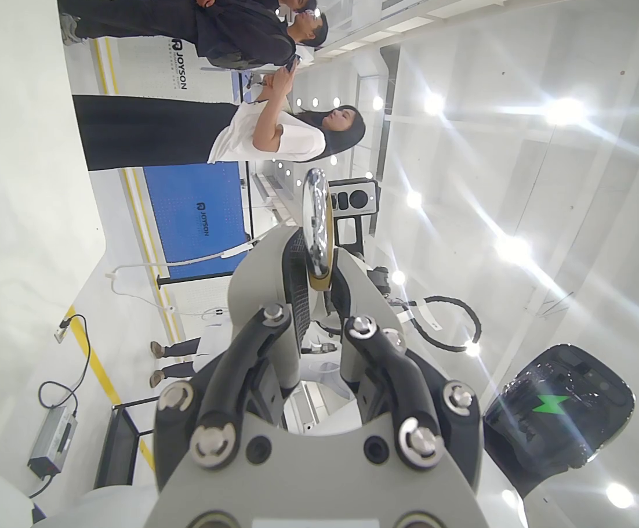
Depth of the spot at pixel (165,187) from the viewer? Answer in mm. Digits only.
2837

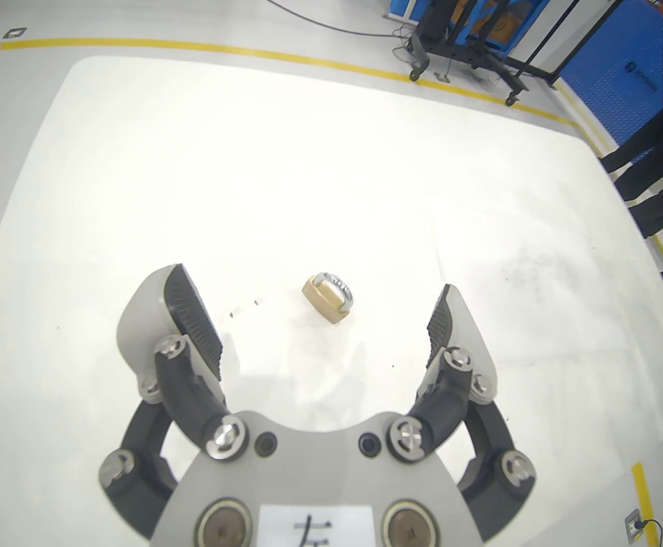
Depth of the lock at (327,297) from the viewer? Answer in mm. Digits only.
213

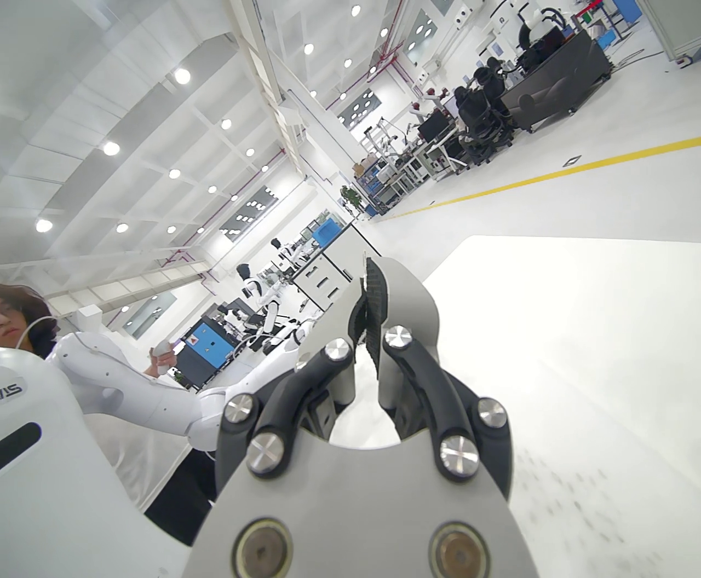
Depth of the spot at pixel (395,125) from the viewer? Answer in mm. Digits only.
6192

